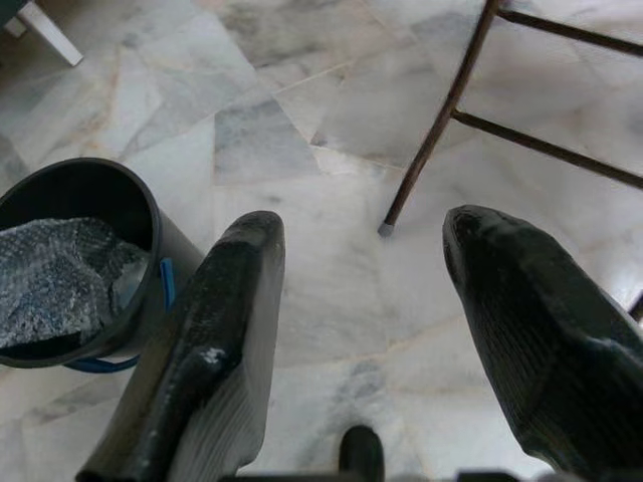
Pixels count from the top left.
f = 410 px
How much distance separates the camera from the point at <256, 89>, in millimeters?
about 952 mm

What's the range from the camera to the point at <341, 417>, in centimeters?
about 69.2 cm

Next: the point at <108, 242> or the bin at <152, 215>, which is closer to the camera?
the bin at <152, 215>

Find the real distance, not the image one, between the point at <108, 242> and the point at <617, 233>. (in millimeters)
about 927 mm

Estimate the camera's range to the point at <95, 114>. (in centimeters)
about 99.8 cm

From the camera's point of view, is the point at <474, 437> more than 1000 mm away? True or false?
false

